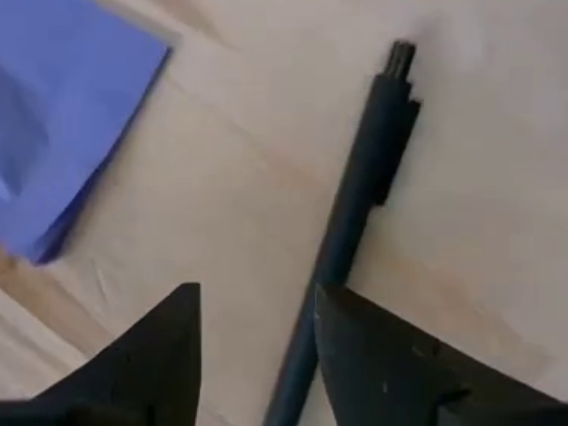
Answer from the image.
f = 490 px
**Question:** Is the separation between the dark pen at 349,203 and the camera under 4 inches? (yes/no)
**Answer:** no

**Question:** Distance of point 399,132 from the lens?
**Answer:** roughly 5.4 inches

**Question:** Please give distance of point 399,132 from the dark pen at 349,203.
**Answer:** roughly 0.9 inches

**Question:** How far away from the viewer does point 18,18 sit?
**Answer:** roughly 5.4 inches

**Question:** what depth is point 436,147 at
**Answer:** roughly 5.5 inches

**Question:** How far away does point 383,250 sit from the point where this was shot?
**Answer:** roughly 5.6 inches

**Question:** Check whether the distance from the camera to point 503,214 exceeds 2.3 inches. (yes/no)
**Answer:** yes

**Question:** i need the depth for point 112,128
**Answer:** roughly 5.5 inches

